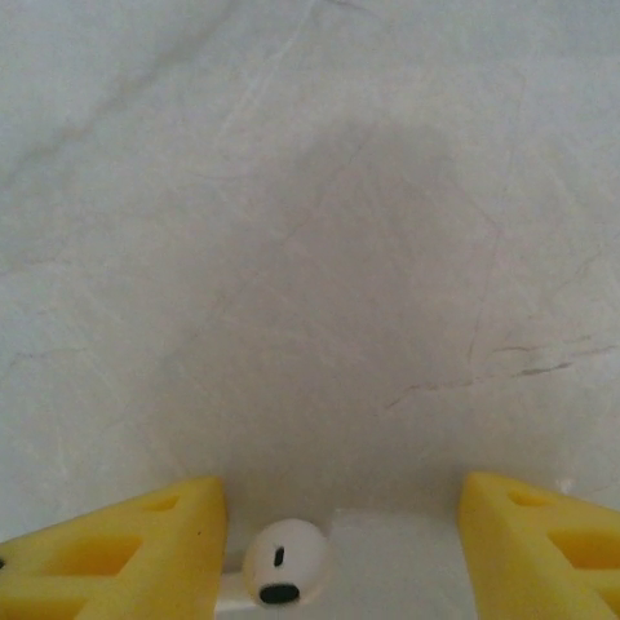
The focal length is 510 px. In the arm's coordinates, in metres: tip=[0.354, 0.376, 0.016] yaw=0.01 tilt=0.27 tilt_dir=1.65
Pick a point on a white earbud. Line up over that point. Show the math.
White earbud: pixel (284, 574)
Going straight down, the gripper lands at: (343, 501)
Offset right in the image ≈ -0.010 m
Offset up in the image ≈ -0.009 m
Image right, in the arm's axes = (cos(yaw), sin(yaw)) = (cos(0.01), sin(0.01)) = (1.000, 0.010)
Image up, in the arm's axes = (-sin(yaw), cos(yaw)) = (-0.010, 1.000)
Move = offset right × image right + offset up × image up = -0.010 × (1.000, 0.010) + (-0.009) × (-0.010, 1.000) = (-0.010, -0.009) m
Goal = tip + move = (0.354, 0.376) + (-0.010, -0.009) = (0.344, 0.367) m
Length of the move = √((-0.010)² + (-0.009)²) = 0.013 m
Already lined up (within 0.02 m)? 0.013 < 0.02, so yes
